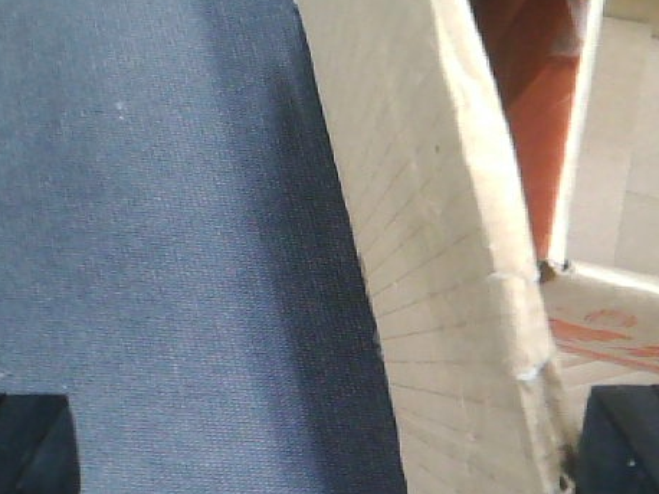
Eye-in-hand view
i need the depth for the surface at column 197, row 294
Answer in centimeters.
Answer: 31.0cm
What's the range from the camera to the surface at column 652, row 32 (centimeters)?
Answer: 34.2cm
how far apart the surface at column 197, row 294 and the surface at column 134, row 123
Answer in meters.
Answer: 0.083m
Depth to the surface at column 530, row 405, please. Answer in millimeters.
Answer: 103mm
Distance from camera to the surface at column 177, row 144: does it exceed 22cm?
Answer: yes
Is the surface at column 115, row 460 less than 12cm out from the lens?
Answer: no
